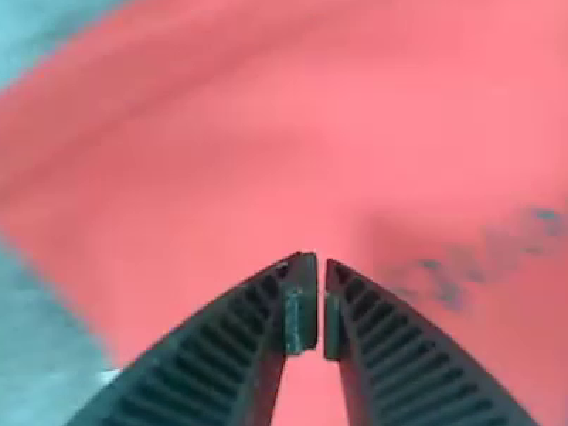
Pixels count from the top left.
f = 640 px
i need the depth for pixel (368,313)
No need to be exact.
The camera is 11 cm from pixel (368,313).
How far into the scene is pixel (177,55), counting from the camera? No need to be exact.
The camera is 15 cm from pixel (177,55).
Give the depth of pixel (204,265) relative to the camera. No need to be exact.
Roughly 18 cm from the viewpoint.
In this picture, how far from the camera is pixel (2,139)? No need to be exact.
Roughly 17 cm from the viewpoint.
Guess how far pixel (109,307) is from the lens. No need to be exact.
About 19 cm.
Tell me which of pixel (427,341) and pixel (95,162) is more distant from the lens.
Pixel (95,162), by depth.
